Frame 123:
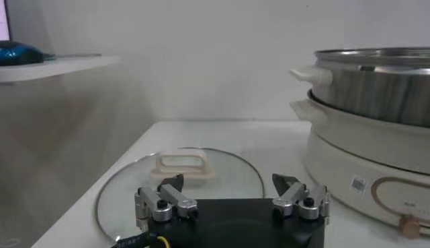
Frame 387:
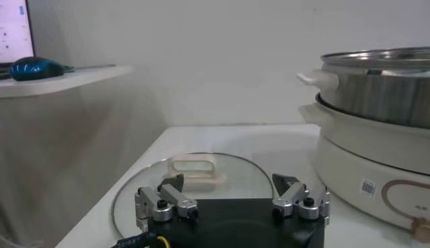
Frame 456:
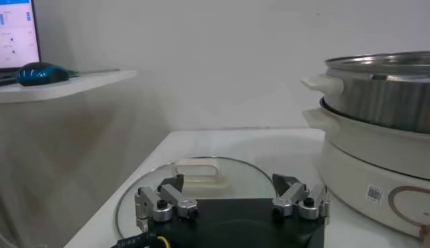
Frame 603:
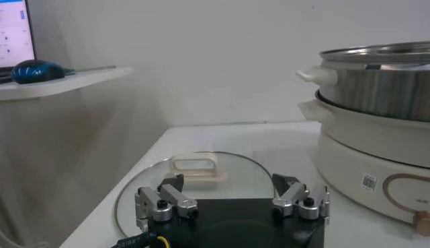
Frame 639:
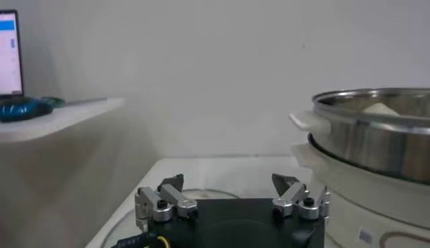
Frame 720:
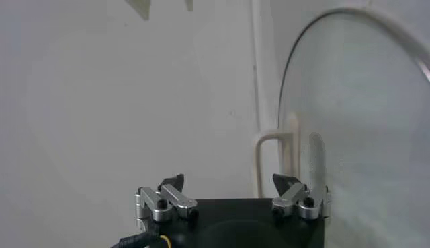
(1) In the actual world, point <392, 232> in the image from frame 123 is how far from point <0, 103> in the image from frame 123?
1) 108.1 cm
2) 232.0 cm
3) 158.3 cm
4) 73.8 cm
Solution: 1) 108.1 cm
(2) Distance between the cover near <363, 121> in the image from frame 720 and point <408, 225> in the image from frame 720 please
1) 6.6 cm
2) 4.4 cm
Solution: 1) 6.6 cm
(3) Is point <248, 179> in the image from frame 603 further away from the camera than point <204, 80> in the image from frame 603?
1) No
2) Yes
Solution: 1) No
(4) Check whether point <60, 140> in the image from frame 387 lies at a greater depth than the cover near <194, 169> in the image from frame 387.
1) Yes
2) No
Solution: 1) Yes
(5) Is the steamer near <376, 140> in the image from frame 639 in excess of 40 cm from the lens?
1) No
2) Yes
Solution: 1) No
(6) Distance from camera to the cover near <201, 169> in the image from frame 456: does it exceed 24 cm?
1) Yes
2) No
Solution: 1) Yes
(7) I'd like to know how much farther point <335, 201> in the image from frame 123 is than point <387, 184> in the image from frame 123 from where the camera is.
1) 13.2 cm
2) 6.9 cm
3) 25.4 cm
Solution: 2) 6.9 cm
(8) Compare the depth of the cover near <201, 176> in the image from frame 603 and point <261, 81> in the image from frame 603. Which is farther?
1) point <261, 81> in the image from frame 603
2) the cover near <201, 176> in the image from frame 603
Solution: 1) point <261, 81> in the image from frame 603
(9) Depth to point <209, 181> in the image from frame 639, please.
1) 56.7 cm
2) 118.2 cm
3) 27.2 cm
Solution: 1) 56.7 cm
